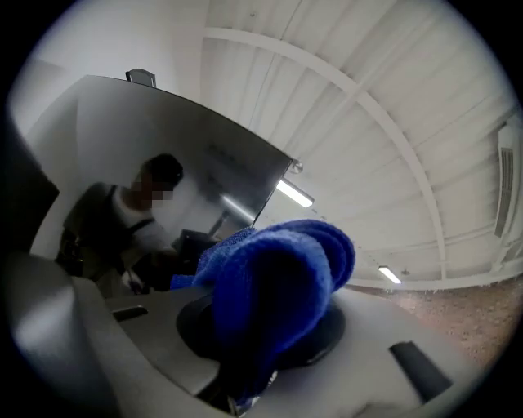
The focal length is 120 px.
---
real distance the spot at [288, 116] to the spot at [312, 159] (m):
0.559
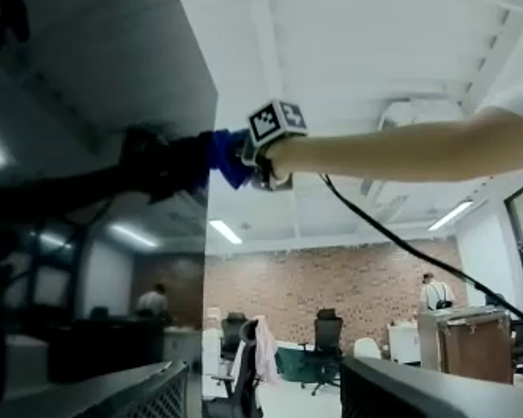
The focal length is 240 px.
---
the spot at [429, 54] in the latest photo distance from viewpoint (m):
1.427
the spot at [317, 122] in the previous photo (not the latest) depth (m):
0.991
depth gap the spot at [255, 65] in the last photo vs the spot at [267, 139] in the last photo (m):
1.275
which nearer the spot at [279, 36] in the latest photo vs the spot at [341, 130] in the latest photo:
spot at [279, 36] in the latest photo
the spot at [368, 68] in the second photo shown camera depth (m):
1.641
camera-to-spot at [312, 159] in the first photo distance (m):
1.373
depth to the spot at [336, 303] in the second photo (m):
3.836
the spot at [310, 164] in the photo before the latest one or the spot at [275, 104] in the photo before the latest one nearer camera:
spot at [275, 104] in the photo before the latest one
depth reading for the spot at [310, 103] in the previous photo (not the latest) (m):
0.881
